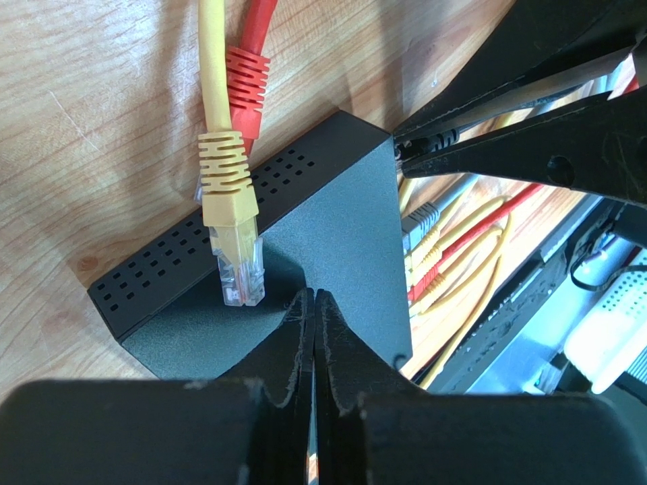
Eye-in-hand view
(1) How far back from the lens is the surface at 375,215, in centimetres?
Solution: 16 centimetres from the camera.
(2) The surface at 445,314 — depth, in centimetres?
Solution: 34 centimetres or so.
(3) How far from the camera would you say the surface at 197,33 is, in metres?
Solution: That's 0.11 metres.
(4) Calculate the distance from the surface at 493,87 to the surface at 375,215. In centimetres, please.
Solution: My estimate is 6 centimetres.
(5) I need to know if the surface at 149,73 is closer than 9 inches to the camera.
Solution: yes
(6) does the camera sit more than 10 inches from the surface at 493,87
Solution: no
